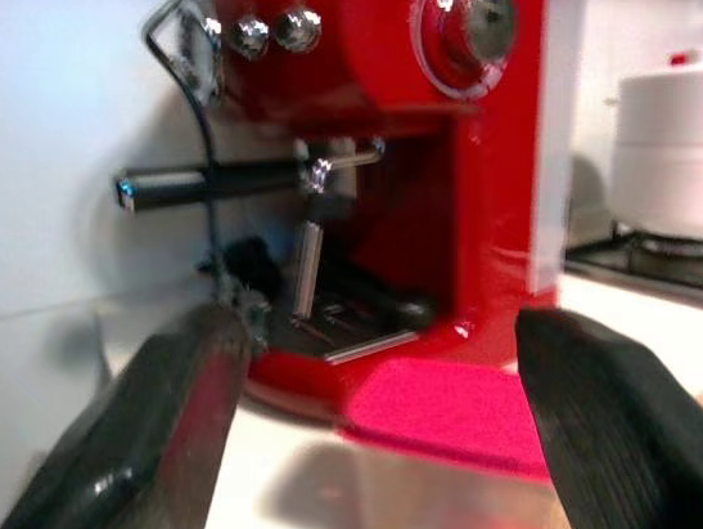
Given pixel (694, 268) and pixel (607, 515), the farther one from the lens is pixel (694, 268).
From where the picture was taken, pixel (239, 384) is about 9.6 cm away.
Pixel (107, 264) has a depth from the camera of 46.3 cm.
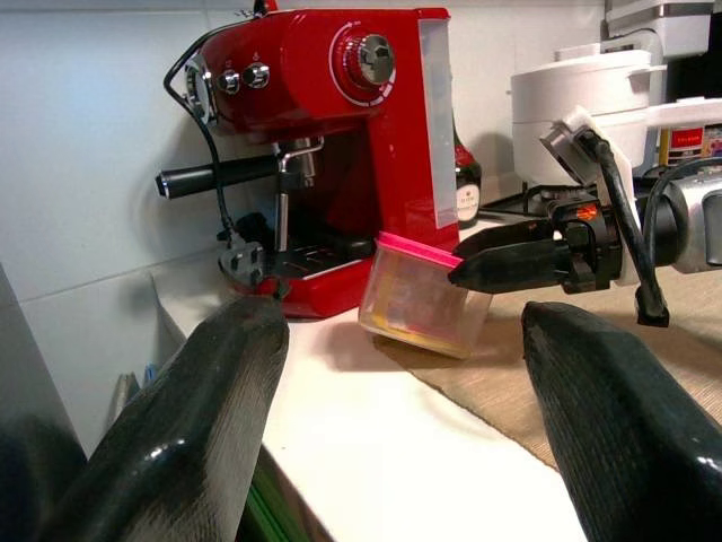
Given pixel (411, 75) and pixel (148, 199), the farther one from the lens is pixel (148, 199).
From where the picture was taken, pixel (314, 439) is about 29.1 cm away.
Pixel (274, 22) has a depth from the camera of 39.7 cm.
